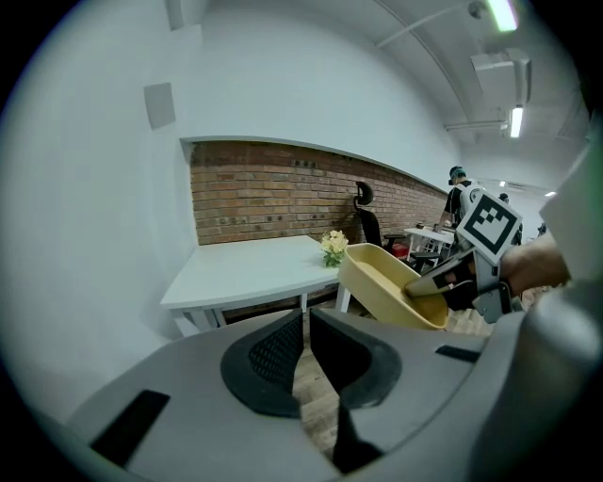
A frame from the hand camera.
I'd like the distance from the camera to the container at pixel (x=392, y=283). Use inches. 9.0 inches
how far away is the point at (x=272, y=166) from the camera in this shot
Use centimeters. 91.9 centimeters
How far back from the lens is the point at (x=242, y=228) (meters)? 0.945 meters
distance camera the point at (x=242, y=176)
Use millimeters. 860 millimeters
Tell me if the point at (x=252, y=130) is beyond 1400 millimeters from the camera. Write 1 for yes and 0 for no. 0
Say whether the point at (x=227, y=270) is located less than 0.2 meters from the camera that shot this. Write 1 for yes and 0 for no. 0
